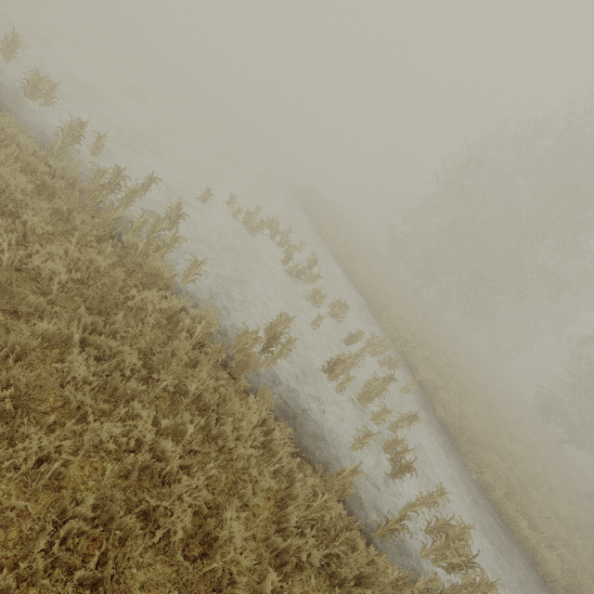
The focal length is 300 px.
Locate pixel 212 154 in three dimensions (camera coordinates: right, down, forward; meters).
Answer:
(-4.58, -7.68, 16.02)

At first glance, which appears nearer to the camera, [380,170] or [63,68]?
[63,68]

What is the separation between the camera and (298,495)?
434 centimetres

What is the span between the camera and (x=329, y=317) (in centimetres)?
1084

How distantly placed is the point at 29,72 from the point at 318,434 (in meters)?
12.0

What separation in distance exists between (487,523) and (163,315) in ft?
34.1

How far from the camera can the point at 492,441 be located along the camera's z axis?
12578 millimetres

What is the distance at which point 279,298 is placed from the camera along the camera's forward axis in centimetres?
952

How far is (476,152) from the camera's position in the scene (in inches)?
969

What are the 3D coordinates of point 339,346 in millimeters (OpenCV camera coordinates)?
(1432, 1684, 10070)

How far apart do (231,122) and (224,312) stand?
28.8 m

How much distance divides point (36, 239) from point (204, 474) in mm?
3994

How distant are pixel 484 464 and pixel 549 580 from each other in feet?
9.78

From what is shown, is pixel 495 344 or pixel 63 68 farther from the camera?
pixel 495 344

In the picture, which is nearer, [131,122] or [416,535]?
[416,535]

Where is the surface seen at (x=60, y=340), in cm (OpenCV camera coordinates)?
(-287, 52, 361)

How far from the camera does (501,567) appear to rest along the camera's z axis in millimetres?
7430

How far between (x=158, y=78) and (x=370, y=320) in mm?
21031

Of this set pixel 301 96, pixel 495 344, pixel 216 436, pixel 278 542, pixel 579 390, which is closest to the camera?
pixel 278 542

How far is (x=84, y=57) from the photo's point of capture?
1263 centimetres

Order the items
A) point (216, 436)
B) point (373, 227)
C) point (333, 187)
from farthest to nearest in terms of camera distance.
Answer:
point (333, 187), point (373, 227), point (216, 436)
